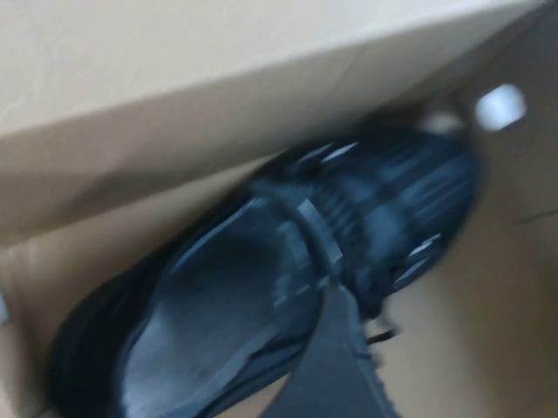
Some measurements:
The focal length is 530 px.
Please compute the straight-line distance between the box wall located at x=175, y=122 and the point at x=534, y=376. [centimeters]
Close to 26.6 centimetres.

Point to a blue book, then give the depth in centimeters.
There isn't a blue book in this view.

